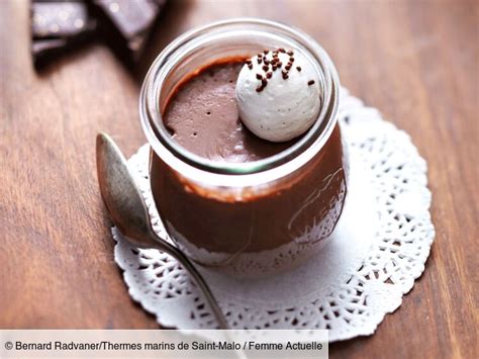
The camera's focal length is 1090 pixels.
distance camera the clear glass cup
A: 363 millimeters
B: 796 millimeters
A
distance camera the metal spoon
A: 775 millimeters
B: 1535 millimeters
C: 197 millimeters
D: 391 millimeters
D
distance camera the chocolate cream dessert
A: 1218 millimeters
B: 377 millimeters
C: 678 millimeters
D: 210 millimeters
B
distance camera the spot at pixel (351, 298)
A: 189 millimeters
B: 787 millimeters
C: 385 millimeters
C
distance camera the white paper doily
A: 391 millimeters
B: 178 millimeters
A
distance camera the spot at pixel (351, 262)
A: 229 millimeters
B: 396 millimeters
C: 686 millimeters
D: 132 millimeters
B
